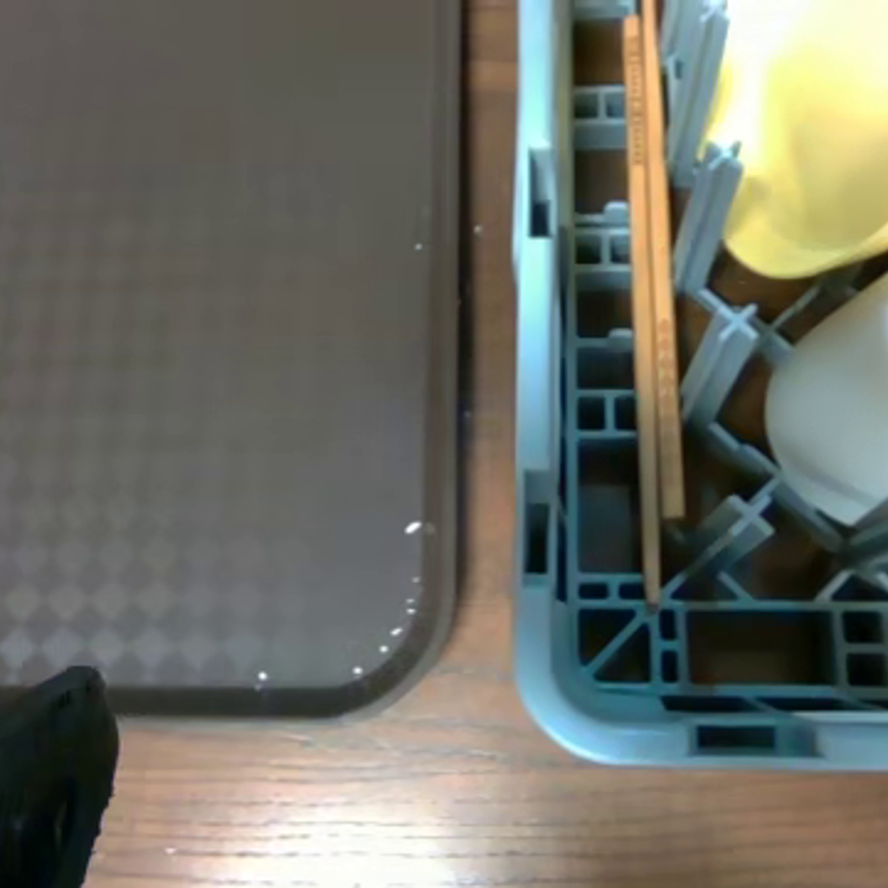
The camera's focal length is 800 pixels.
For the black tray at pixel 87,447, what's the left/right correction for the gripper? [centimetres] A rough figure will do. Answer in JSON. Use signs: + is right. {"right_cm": -16}
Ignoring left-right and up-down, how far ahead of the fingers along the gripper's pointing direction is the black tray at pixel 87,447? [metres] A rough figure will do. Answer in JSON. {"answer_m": 0.21}
